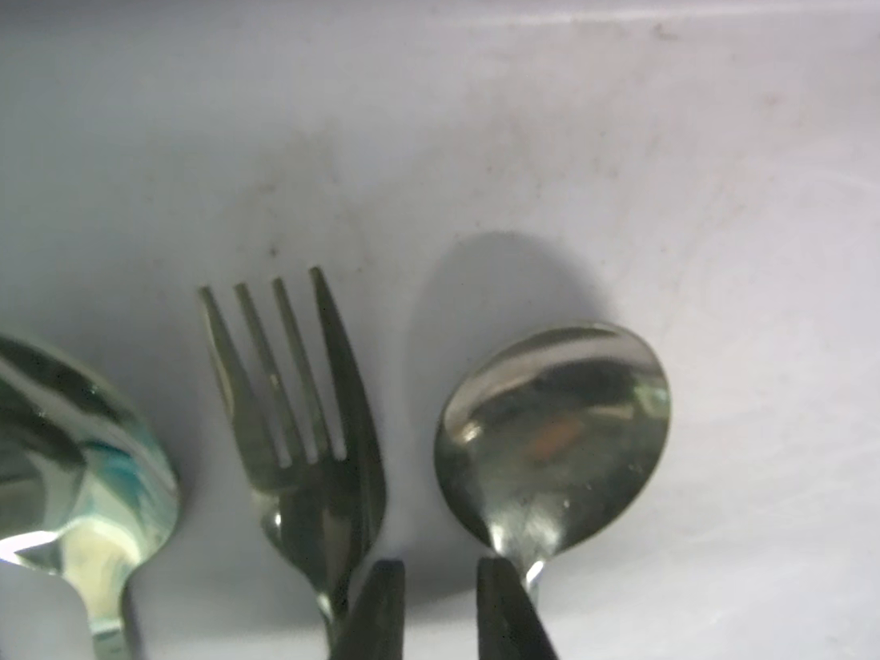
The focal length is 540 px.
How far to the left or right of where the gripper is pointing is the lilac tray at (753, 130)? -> 48 millimeters right.
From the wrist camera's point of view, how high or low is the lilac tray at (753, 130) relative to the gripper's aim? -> 69 millimeters up.
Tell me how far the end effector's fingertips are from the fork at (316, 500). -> 26 millimeters.
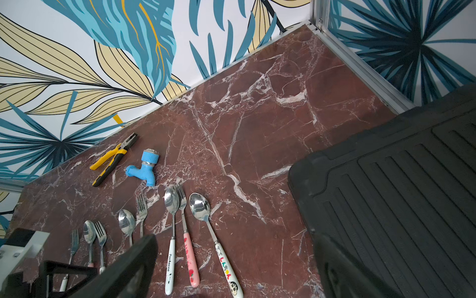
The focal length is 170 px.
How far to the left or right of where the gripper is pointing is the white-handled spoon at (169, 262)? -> 122 millimeters left.
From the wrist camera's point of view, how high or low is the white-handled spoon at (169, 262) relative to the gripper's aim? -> 229 millimeters down.
